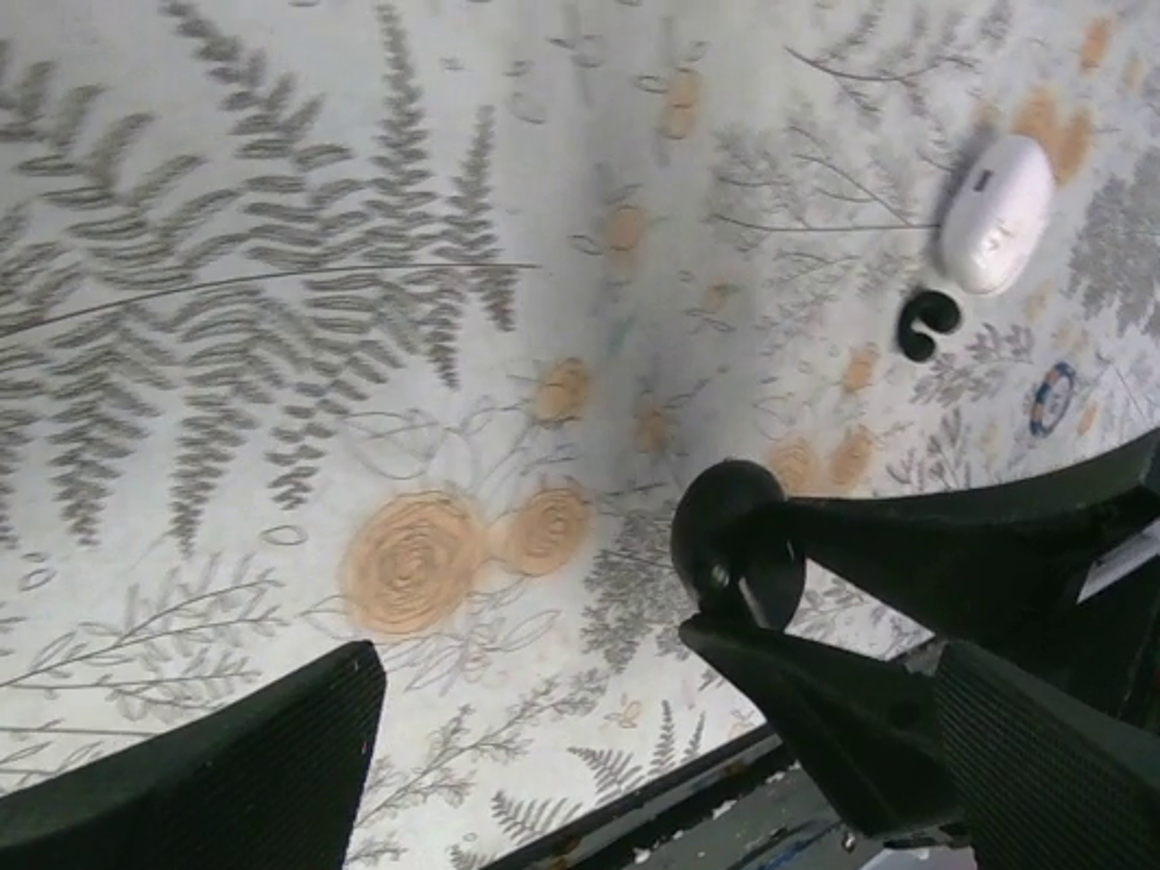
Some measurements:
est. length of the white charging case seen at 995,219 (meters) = 0.056
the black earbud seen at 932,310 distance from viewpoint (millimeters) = 346
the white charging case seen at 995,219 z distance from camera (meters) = 0.325
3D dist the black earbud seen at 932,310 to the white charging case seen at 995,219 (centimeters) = 3.8
